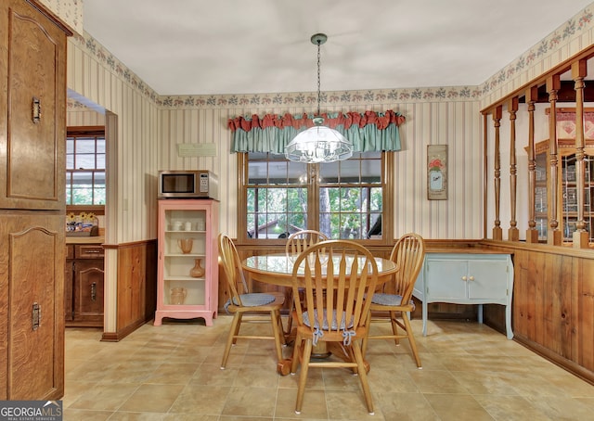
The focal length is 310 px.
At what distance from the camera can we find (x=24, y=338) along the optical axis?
1537 mm

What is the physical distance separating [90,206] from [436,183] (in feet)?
13.2

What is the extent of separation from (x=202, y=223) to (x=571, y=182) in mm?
4254

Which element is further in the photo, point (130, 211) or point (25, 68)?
point (130, 211)

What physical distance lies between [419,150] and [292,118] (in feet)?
4.90

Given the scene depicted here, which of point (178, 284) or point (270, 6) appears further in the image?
point (178, 284)

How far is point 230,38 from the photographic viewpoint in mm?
2566

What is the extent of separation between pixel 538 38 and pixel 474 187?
149 cm

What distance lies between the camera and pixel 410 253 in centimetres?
245

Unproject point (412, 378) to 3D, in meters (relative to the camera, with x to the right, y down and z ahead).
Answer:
(0.79, 1.15, 2.11)

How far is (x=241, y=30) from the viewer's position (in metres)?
2.46

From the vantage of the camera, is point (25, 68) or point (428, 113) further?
point (428, 113)

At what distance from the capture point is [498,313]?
307 cm

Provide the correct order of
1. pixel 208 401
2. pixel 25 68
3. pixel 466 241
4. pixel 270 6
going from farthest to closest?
pixel 466 241
pixel 270 6
pixel 208 401
pixel 25 68

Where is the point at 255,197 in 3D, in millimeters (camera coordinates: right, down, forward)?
(-494, -150, 3703)

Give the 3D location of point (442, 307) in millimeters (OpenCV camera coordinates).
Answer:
(1605, 1072, 3422)

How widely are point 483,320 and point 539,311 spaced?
2.73 feet

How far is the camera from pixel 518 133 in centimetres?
366

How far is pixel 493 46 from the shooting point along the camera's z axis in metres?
2.71

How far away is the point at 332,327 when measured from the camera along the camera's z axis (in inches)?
71.4

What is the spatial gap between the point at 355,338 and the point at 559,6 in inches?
106

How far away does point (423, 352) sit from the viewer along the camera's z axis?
8.29ft

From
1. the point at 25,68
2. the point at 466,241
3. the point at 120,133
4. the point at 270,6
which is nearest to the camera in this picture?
the point at 25,68
